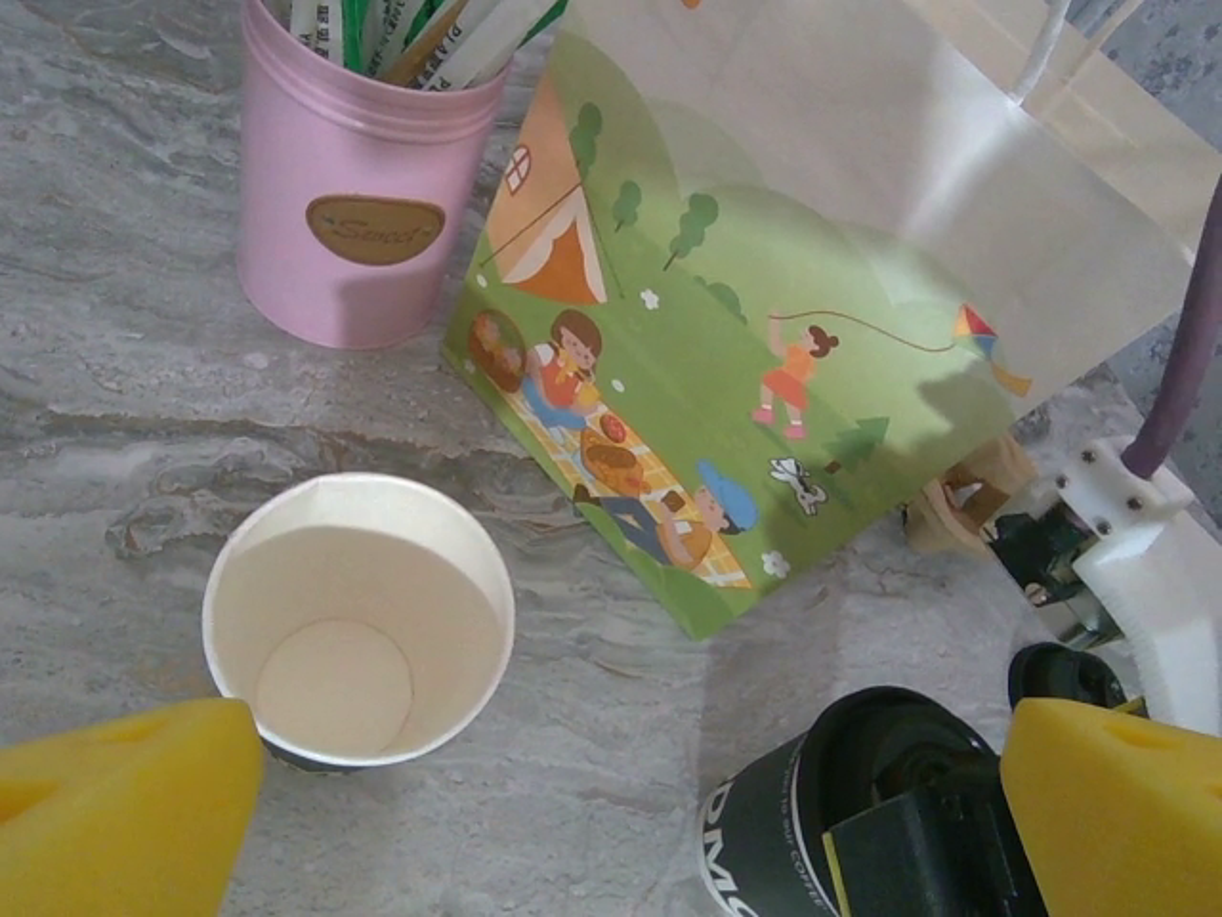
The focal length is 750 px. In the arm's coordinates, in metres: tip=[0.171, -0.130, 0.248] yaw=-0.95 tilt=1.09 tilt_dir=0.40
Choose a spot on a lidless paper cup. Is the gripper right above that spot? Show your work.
Lidless paper cup: pixel (358, 621)
Spot straight below the gripper: (375, 887)
Error right in the picture ≈ -0.025 m
Error up in the picture ≈ 0.097 m
Picture right, in the arm's axes = (cos(yaw), sin(yaw)) = (cos(-0.95), sin(-0.95)) = (0.582, -0.813)
Picture up, in the arm's axes = (-sin(yaw), cos(yaw)) = (0.813, 0.582)
Move = error right × picture right + error up × picture up = -0.025 × (0.582, -0.813) + 0.097 × (0.813, 0.582) = (0.064, 0.077) m
Goal = tip + move = (0.171, -0.130) + (0.064, 0.077) = (0.235, -0.053) m
Length of the move = √(0.064² + 0.077²) = 0.100 m
Lined up (within 0.02 m)? 0.100 ≥ 0.02, so no
